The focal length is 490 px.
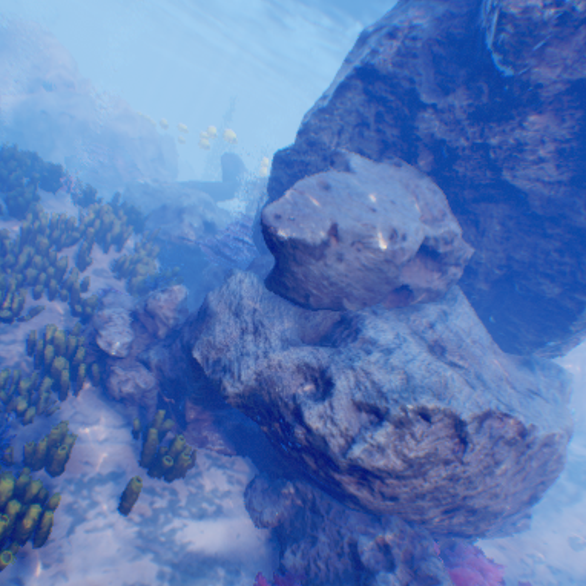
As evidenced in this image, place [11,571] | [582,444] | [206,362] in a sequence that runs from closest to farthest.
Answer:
[11,571] → [206,362] → [582,444]

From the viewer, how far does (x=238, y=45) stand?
45464 millimetres

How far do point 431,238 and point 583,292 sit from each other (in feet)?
9.78

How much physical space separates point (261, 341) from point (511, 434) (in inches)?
133

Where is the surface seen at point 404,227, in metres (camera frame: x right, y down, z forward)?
(1.56, -0.87, 7.26)

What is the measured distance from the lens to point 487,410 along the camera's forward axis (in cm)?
611

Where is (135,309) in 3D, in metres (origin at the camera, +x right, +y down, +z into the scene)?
(-2.73, 0.31, 8.34)

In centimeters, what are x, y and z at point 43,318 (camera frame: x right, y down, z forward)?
(-437, 47, 831)

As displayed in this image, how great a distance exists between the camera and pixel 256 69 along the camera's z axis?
5220 cm

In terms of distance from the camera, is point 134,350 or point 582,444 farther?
point 582,444

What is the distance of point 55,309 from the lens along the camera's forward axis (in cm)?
862

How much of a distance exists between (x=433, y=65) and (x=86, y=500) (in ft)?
25.9

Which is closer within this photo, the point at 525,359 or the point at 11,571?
the point at 11,571

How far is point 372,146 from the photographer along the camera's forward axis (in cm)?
875

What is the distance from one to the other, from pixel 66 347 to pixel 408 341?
517 cm

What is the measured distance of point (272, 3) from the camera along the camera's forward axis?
3022 centimetres

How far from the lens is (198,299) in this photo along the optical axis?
12.1 metres

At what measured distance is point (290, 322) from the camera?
6.64 meters

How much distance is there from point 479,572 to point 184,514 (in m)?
5.07

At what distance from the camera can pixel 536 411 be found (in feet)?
24.2

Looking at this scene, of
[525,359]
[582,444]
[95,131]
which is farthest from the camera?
[95,131]

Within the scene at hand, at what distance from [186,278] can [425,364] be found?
28.5ft

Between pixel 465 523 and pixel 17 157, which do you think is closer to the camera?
pixel 465 523
